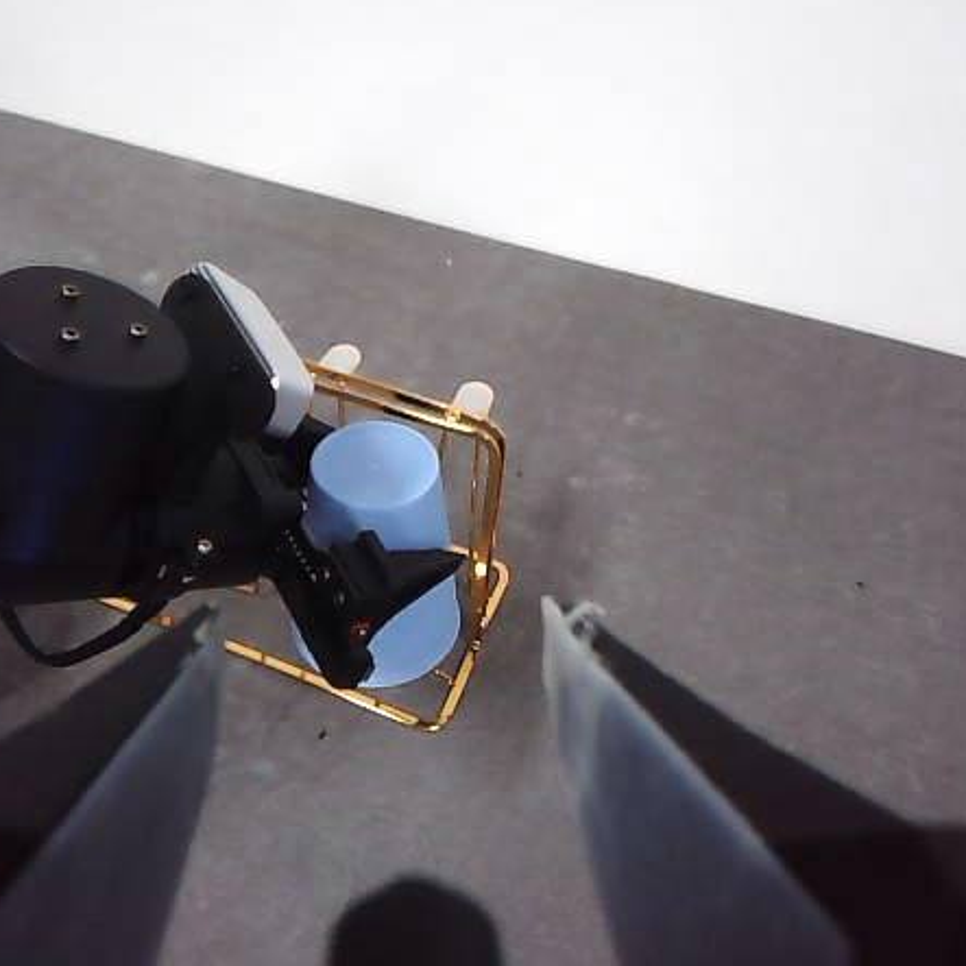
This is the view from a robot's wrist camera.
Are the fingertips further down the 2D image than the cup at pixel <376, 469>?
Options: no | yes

yes

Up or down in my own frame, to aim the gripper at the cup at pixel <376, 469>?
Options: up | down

down

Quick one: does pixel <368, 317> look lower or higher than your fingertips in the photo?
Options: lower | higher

higher

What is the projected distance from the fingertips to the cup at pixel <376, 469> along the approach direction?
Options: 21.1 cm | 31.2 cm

21.1 cm

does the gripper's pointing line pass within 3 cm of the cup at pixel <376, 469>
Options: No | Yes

No

